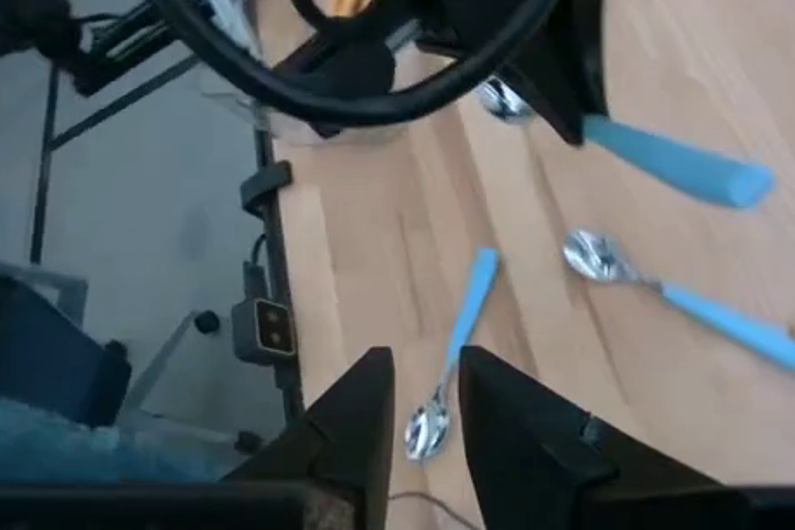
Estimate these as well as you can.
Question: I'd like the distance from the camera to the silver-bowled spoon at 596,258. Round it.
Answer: Its depth is about 15 inches.

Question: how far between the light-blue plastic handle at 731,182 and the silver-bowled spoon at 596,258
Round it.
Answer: Around 8 inches.

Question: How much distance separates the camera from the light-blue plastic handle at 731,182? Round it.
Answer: The light-blue plastic handle at 731,182 sits about 7 inches away.

